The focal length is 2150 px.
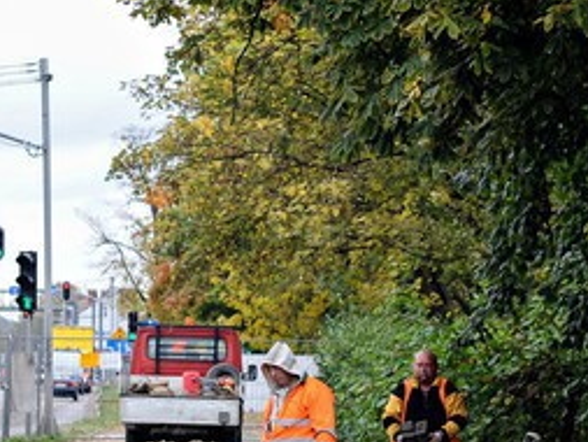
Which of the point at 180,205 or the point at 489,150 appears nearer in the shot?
the point at 489,150

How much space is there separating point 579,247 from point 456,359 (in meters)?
2.85

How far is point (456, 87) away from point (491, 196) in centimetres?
569

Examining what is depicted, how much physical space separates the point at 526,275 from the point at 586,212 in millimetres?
2173

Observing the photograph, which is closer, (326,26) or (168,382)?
(326,26)

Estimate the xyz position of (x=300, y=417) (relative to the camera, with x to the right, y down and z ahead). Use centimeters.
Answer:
(6, 179, 1960)

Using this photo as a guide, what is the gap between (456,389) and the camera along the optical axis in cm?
2108

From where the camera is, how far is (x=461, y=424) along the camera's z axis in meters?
20.9

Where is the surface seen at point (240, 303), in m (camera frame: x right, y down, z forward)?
(-1.40, 2.16, 56.27)

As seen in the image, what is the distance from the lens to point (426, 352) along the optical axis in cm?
2005

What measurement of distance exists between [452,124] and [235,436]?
80.7ft

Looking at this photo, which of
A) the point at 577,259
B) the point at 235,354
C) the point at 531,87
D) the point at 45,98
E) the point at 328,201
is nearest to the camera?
the point at 531,87

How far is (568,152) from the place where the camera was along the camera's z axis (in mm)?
19092

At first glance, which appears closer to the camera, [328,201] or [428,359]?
[428,359]

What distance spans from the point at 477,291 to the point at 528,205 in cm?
378

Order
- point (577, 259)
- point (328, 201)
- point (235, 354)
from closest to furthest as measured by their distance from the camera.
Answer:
point (577, 259) < point (328, 201) < point (235, 354)

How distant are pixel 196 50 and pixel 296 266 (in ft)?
54.0

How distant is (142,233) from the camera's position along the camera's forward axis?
56.1 m

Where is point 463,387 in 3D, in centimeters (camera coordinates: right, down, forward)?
(182, 178, 2297)

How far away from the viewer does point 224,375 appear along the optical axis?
143ft

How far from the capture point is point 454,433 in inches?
790

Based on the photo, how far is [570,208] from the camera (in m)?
20.7

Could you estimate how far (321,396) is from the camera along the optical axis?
64.6 feet
